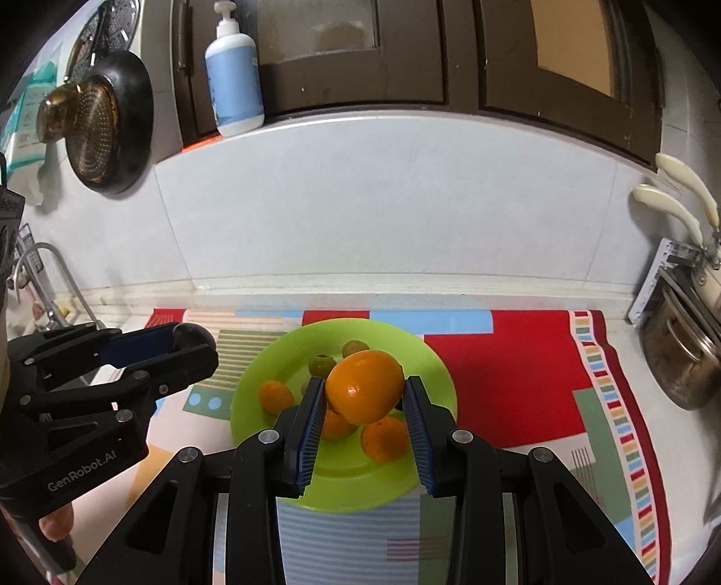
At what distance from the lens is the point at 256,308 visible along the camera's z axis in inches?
14.15

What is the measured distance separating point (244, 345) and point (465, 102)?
0.404 metres

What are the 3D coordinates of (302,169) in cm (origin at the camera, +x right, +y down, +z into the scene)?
(-6.4, -14.5, 25.6)

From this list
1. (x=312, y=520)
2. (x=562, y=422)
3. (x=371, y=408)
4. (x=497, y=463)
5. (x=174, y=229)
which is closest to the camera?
(x=497, y=463)

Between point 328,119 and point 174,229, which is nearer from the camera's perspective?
point 328,119

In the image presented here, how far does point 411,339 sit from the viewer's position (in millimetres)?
299

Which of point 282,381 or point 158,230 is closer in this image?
point 282,381

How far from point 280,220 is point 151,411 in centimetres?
26.0

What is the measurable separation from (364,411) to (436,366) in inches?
7.01

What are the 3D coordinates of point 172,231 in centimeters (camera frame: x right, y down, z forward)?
(-26.7, -10.8, 30.9)

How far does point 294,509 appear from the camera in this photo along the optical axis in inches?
7.09

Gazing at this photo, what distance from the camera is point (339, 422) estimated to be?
0.702 feet

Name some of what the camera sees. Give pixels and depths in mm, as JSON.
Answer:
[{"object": "green plate", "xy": [432, 360], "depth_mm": 274}, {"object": "large orange", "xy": [365, 386], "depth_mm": 106}]

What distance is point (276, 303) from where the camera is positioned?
35.4 cm

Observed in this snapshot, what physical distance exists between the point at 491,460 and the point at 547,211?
30.3cm

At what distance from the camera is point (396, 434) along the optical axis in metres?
0.198

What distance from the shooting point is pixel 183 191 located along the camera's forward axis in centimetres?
27.0

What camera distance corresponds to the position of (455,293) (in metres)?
0.323
